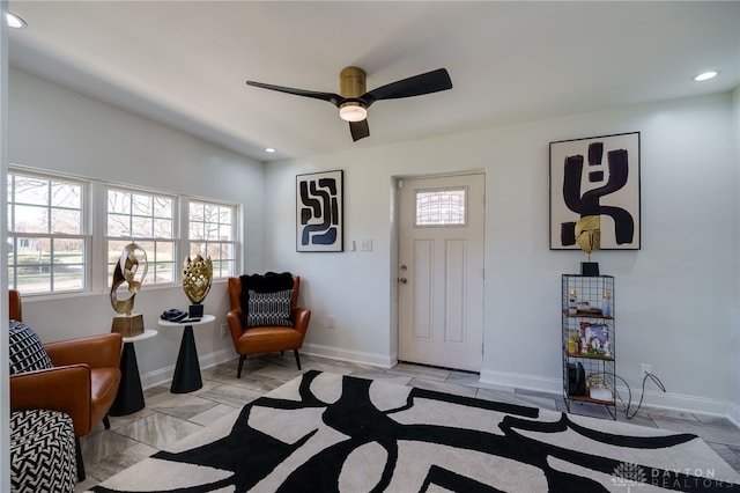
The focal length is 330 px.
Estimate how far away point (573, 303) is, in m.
2.793
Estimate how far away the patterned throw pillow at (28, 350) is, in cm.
184.4
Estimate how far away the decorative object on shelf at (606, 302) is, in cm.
260.4
